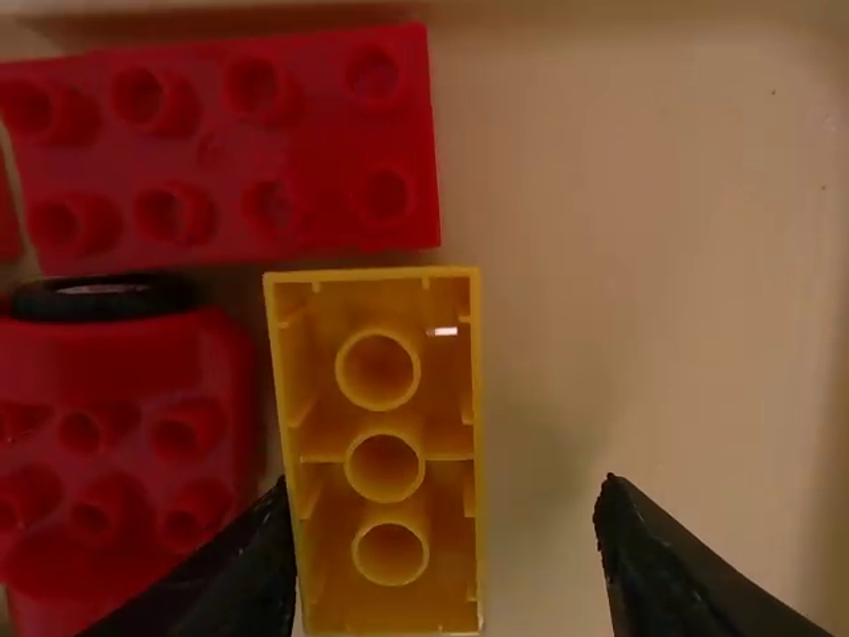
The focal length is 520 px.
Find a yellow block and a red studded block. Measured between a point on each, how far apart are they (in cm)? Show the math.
Yellow block: pixel (386, 459), depth ≈ 8.7 cm
Red studded block: pixel (212, 147), depth ≈ 7.6 cm
Offset across the image ≈ 5.5 cm
Depth offset = 8.7 - 7.6 = 1.1 cm
Distance = sqrt(offset across the image^2 + depth offset^2) = sqrt(5.5^2 + 1.1^2) = 5.6 cm
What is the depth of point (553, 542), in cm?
11.1
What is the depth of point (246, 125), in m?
0.075
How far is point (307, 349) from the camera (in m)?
0.086
